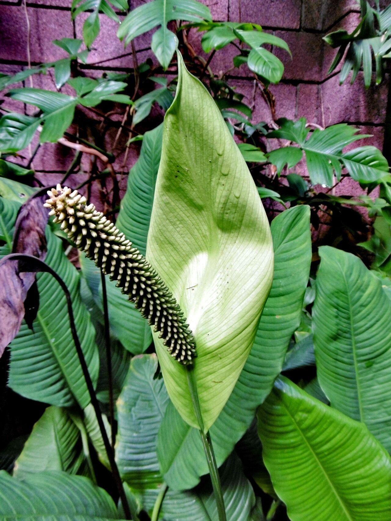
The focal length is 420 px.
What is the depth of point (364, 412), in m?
0.46
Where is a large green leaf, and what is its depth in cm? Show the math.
Location: (207, 246)
Endpoints: (178, 53), (212, 423)
Span in pixels = sqrt((212 - 178)^2 + (423 - 53)^2) = 372 px
Physical span ≈ 28.5 cm
Distance = focal length * physical span / span in pixels = 420 * 28.5 / 372 = 32.2 cm
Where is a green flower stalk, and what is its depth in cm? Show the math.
Location: (124, 269)
Endpoints: (55, 189), (194, 356)
Span in pixels = sqrt((194 - 55)^2 + (356 - 189)^2) = 217 px
Physical span ≈ 15.7 cm
Distance = focal length * physical span / span in pixels = 420 * 15.7 / 217 = 30.4 cm
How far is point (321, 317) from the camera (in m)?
0.47
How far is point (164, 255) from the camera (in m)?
0.35
